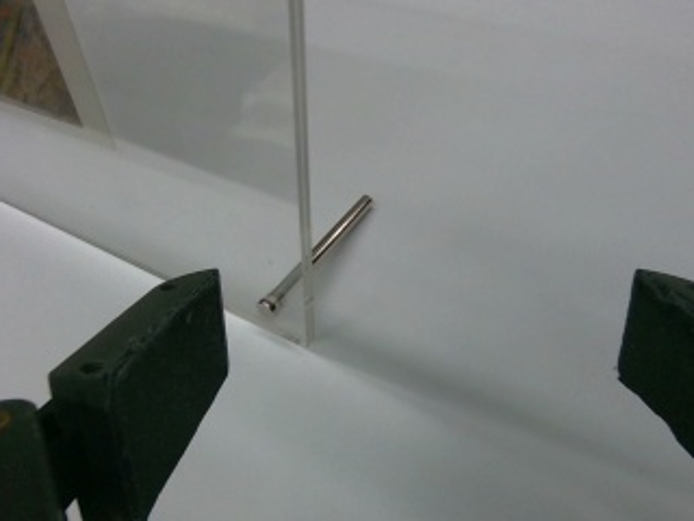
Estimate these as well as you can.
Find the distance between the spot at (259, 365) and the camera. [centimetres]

around 16.0 centimetres

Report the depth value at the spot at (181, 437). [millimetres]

around 77 millimetres

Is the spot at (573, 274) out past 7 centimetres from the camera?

yes

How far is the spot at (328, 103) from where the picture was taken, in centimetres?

around 25.2 centimetres

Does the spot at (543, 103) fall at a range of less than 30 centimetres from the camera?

yes

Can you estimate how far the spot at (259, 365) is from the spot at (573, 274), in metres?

around 0.119 metres

